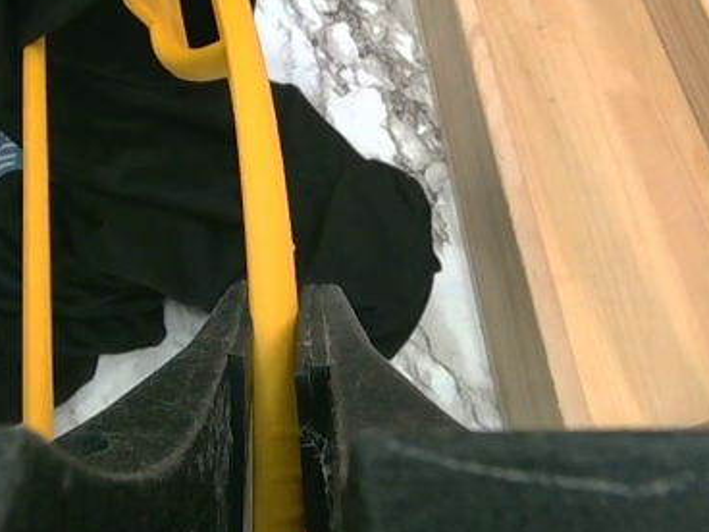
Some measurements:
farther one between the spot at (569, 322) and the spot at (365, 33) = spot at (365, 33)
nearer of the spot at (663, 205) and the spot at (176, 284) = spot at (176, 284)
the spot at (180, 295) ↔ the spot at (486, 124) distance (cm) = 20.9
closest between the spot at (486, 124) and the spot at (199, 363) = spot at (199, 363)
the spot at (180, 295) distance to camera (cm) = 34.4
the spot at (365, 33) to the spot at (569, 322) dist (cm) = 23.9
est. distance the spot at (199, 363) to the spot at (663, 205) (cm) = 48.9
